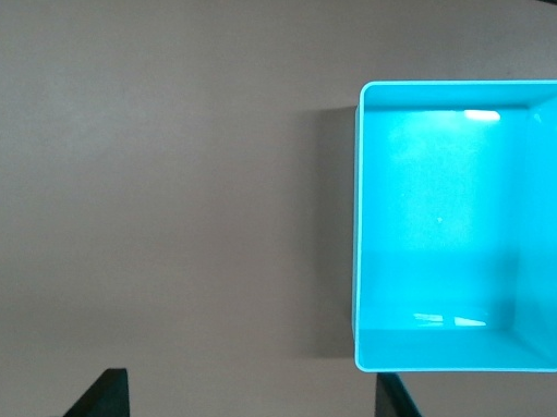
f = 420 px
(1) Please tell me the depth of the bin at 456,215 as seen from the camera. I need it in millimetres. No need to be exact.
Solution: Somewhere near 552 millimeters.
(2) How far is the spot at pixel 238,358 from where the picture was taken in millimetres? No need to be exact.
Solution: About 587 millimeters from the camera.
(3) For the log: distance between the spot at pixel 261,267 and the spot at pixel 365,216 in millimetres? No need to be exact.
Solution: About 156 millimeters apart.
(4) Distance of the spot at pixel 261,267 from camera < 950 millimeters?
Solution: Yes
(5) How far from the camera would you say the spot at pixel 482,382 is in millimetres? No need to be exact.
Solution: Estimated at 578 millimeters.
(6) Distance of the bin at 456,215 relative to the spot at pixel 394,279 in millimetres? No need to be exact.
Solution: roughly 118 millimeters
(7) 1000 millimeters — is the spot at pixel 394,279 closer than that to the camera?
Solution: Yes
